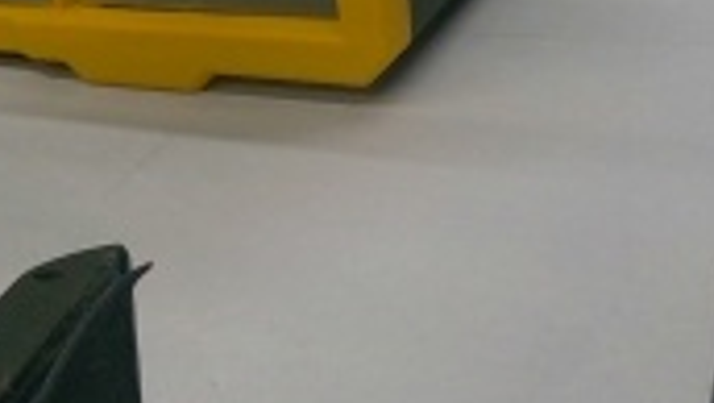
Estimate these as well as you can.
Question: I need the actual distance from the spot at (x=292, y=180) to the spot at (x=579, y=155), not the on-screen one. (in millimeters) Just the number.
Answer: 83

Question: From the camera, how far is the spot at (x=483, y=97)? (in millimeters) Just the number.
Answer: 300

Question: Which lies at the greater depth: the spot at (x=383, y=363) or the spot at (x=579, y=155)?
Answer: spot at (x=579, y=155)

Question: Give me the range from the camera to the spot at (x=292, y=180). (in millimeters) Just the number.
Answer: 267

Question: Tell me the distance from the viewpoint to the spot at (x=280, y=247). (in millimeters) Just the number.
Answer: 238

Question: Tell me how far into the scene the spot at (x=437, y=346) sits, measured from the camera. (in millimeters) Just the number.
Answer: 199

